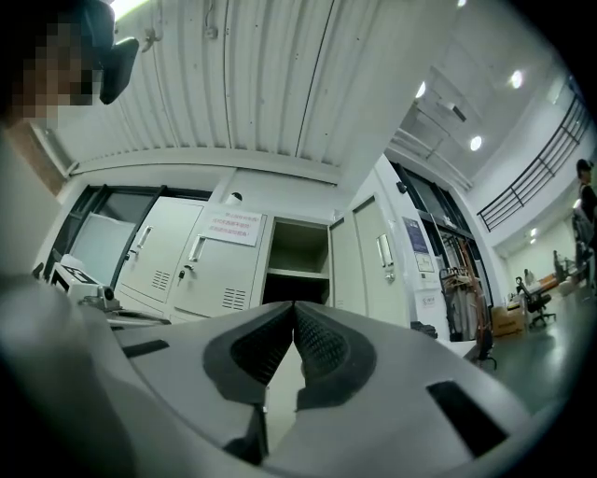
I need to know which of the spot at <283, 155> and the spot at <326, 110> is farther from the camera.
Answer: The spot at <283, 155>, it's more distant.
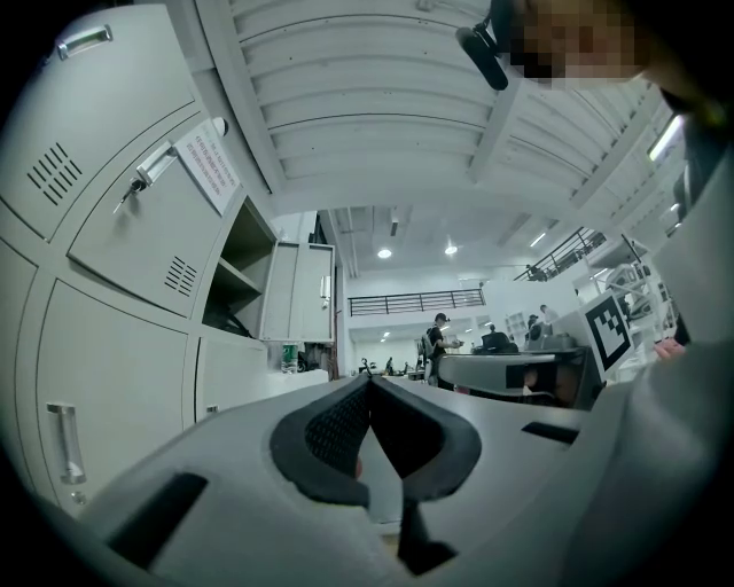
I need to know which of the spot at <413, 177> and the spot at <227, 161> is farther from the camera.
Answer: The spot at <413, 177>, it's more distant.
